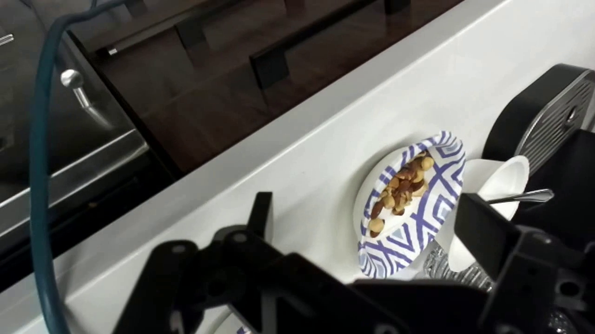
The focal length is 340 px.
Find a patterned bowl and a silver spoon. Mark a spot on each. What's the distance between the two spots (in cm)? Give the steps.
Patterned bowl: at (389, 251), depth ≈ 35.2 cm
Silver spoon: at (538, 196), depth ≈ 43.3 cm
Difference in the image plane ≈ 21.6 cm
Depth difference = 43.3 − 35.2 = 8.1 cm
Total distance = √(difference in the image plane² + depth difference²) = √(21.6² + 8.1²) = 23.1 cm
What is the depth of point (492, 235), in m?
0.130
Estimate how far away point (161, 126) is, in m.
0.335
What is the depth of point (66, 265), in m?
0.204
